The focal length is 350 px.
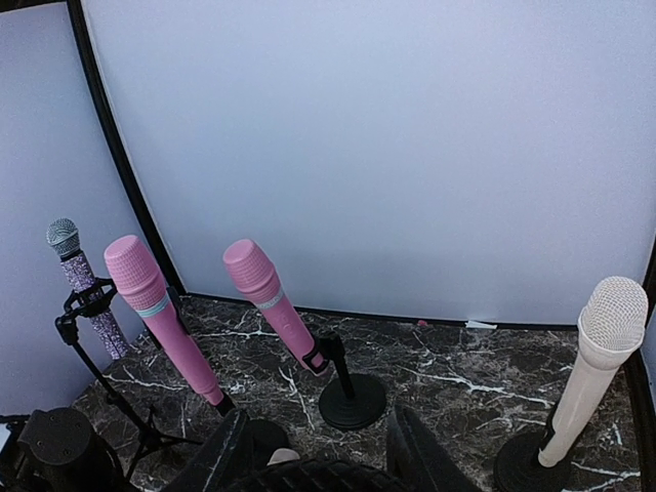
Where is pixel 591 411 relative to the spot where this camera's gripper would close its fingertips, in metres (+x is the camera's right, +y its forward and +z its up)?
(0.217, 0.105, -0.079)

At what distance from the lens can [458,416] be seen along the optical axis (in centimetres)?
46.9

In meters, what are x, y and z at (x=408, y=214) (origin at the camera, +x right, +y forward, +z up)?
(0.158, 0.603, 0.057)

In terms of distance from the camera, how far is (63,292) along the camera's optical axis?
705 millimetres

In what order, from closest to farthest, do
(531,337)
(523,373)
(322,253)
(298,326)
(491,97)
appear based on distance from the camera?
(298,326) → (491,97) → (523,373) → (531,337) → (322,253)

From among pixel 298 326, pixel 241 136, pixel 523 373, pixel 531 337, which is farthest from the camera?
pixel 241 136

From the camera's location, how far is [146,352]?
782mm

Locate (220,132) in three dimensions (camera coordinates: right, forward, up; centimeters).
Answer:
(-20.0, 67.7, 23.4)

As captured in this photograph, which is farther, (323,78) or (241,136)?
(241,136)

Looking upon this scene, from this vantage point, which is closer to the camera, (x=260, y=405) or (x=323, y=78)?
(x=323, y=78)

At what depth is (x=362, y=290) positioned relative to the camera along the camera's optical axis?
737mm

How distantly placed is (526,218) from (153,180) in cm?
85.5

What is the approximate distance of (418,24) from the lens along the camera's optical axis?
1.409ft

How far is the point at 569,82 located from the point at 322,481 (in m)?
0.555

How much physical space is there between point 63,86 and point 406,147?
2.748ft

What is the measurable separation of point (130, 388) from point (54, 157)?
0.583 meters

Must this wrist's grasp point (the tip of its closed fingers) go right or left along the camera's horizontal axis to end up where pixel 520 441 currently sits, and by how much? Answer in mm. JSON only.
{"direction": "right", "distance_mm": 281}

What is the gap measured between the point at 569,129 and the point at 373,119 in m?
0.314

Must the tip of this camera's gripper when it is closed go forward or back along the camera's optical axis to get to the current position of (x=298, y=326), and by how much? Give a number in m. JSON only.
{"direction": "forward", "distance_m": 0.304}

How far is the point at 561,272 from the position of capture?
525 mm

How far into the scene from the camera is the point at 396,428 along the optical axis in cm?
8.6

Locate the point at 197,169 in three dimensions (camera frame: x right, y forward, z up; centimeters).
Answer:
(-27.6, 75.7, 17.6)

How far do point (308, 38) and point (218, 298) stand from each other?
0.720 metres

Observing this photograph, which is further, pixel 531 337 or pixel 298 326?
pixel 531 337

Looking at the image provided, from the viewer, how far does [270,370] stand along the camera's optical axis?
657 mm

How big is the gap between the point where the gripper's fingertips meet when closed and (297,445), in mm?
480

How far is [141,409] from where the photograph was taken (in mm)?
613
